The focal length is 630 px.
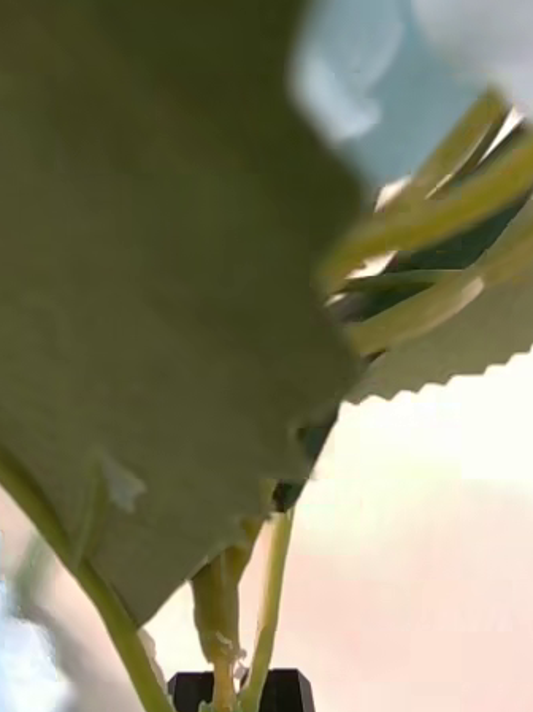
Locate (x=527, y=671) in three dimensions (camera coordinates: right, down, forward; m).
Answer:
(0.084, 0.102, 0.202)

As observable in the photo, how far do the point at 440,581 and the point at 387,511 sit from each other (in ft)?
0.093

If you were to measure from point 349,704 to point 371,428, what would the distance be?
0.095 metres

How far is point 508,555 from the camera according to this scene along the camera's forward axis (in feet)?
0.688

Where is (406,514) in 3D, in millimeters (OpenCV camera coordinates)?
(49, 55, 218)

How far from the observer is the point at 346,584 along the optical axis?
218 millimetres

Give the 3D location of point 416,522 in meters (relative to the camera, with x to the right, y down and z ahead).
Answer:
(0.052, 0.058, 0.217)

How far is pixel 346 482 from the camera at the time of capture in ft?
0.735

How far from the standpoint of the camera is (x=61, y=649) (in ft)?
0.764

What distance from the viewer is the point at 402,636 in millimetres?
211

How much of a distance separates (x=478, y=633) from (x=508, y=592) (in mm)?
17

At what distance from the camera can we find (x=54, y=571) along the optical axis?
0.239 meters

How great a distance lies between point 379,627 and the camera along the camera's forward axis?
0.699 feet

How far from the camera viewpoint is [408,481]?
0.220 m

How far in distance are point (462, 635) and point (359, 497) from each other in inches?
2.19

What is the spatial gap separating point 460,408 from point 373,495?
4.3 centimetres

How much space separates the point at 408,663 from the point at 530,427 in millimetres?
90

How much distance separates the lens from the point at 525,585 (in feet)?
0.679
